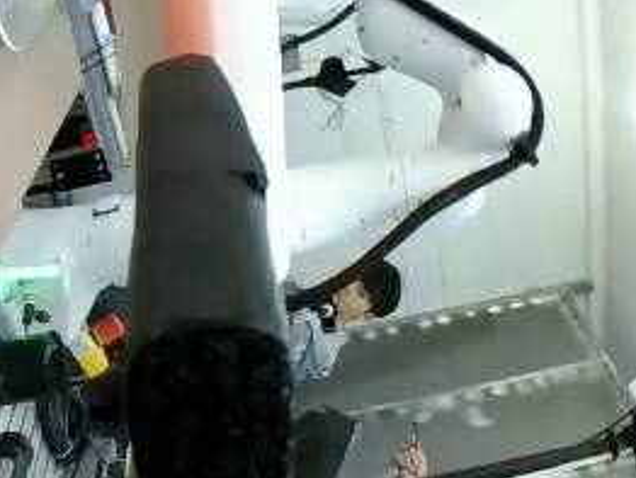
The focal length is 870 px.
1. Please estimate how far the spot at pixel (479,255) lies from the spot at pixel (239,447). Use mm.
4580mm
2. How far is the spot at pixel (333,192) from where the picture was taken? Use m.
1.049m
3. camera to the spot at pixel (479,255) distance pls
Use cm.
459.9cm
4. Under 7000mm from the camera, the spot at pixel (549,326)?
Yes
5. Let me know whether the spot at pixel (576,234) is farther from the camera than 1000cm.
No
